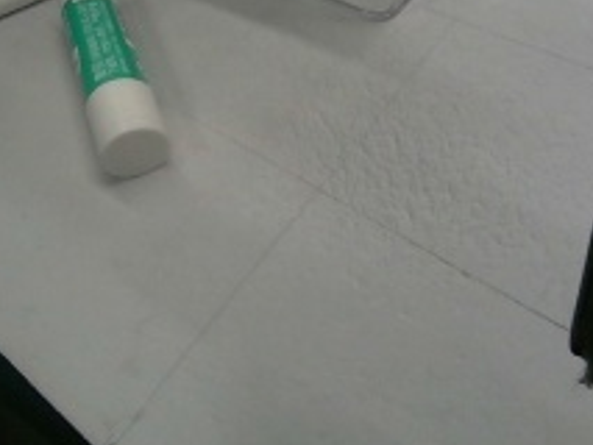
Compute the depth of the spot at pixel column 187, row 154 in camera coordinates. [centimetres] About 22 cm
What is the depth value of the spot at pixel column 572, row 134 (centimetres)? About 21 cm
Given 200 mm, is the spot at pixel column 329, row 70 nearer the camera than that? No
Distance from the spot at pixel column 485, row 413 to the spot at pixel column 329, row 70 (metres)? About 0.13 m
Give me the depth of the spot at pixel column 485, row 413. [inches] About 7 in
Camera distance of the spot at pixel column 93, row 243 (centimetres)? About 21 cm
